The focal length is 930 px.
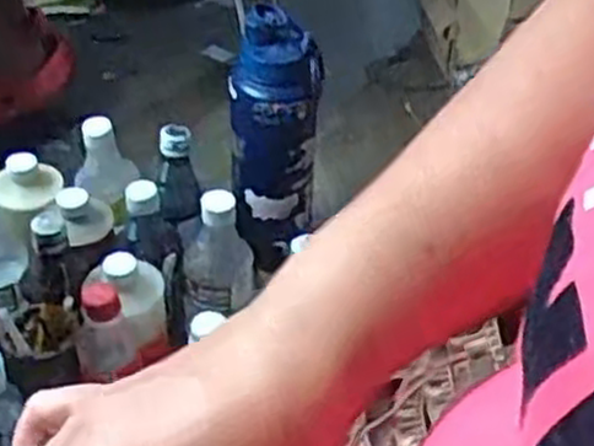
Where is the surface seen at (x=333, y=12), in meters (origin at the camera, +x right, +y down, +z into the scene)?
(0.057, -0.329, 1.466)

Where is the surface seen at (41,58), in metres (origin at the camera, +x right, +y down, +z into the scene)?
(-0.332, -0.213, 1.219)

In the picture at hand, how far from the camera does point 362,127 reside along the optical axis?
49.78 inches

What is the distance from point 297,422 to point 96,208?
0.66 m

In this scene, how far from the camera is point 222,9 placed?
4.902 ft

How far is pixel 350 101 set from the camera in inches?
50.37

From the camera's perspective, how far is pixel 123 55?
1305 mm

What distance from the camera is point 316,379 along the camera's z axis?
29.2 centimetres

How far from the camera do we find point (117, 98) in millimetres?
1294

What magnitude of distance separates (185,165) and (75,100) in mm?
395

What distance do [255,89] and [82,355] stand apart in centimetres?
30.1

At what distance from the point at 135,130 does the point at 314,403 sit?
38.10 inches

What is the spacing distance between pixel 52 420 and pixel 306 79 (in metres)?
0.64

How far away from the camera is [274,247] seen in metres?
1.03

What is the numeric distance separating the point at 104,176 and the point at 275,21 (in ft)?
0.80

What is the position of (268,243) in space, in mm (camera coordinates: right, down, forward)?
(-32, 23, 1028)

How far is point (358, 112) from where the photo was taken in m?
1.27

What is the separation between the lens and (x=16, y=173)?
37.20 inches
